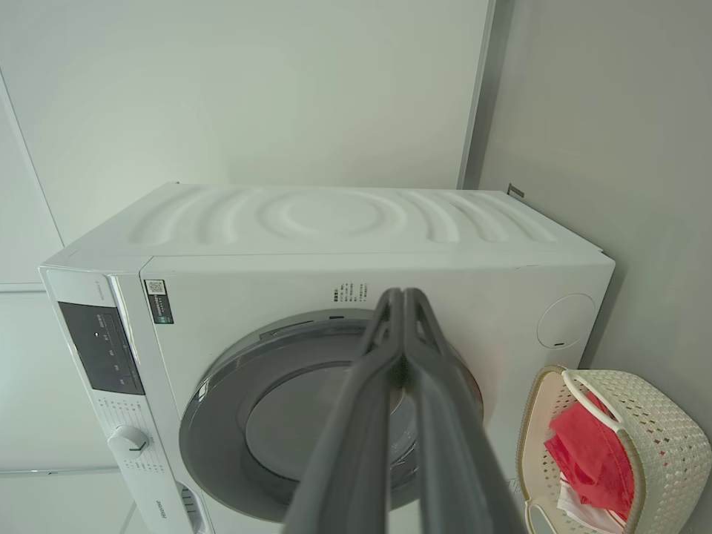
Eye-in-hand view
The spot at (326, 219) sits 0.64 metres from the camera.
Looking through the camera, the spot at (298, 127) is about 0.95 metres away.
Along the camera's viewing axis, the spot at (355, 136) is 0.96 metres out.
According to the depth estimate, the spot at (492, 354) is 0.55 metres from the camera.
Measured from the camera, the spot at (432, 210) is 0.72 metres away.
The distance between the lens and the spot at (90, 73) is 0.88 metres.
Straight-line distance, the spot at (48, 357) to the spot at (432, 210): 1.25 metres.
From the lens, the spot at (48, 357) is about 1.17 metres away.
